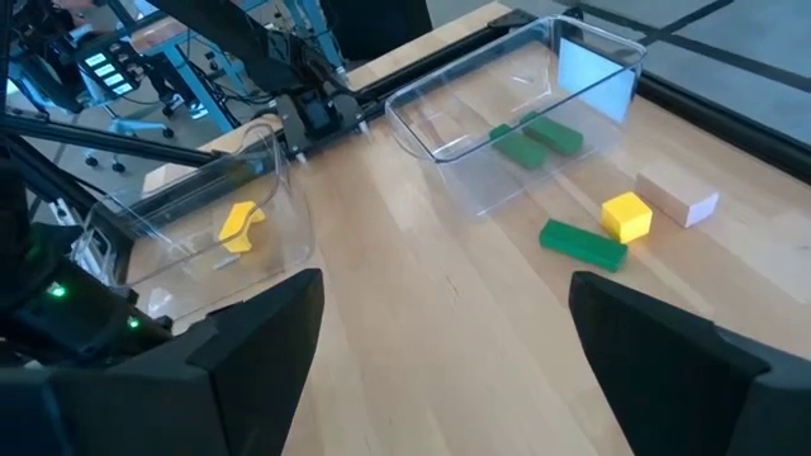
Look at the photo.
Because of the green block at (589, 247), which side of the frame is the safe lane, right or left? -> left
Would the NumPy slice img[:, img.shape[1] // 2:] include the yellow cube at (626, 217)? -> yes
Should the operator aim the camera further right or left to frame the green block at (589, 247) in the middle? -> right
